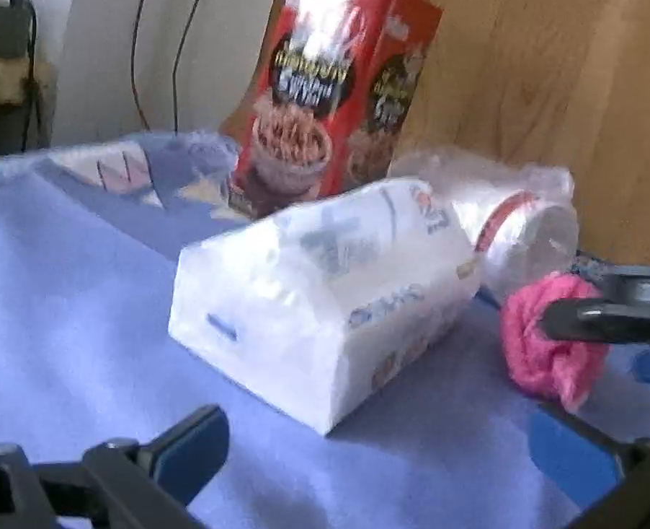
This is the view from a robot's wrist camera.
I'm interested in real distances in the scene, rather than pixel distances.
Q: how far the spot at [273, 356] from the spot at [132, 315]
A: ~7.9 cm
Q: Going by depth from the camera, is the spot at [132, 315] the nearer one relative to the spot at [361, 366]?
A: no
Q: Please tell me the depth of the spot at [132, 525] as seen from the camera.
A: ~7.0 cm
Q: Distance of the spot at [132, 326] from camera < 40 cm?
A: yes
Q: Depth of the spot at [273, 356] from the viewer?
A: ~19.7 cm
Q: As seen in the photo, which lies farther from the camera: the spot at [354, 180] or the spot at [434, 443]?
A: the spot at [354, 180]
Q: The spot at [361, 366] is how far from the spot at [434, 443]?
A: ~4.7 cm
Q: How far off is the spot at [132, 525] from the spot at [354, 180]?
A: ~32.2 cm
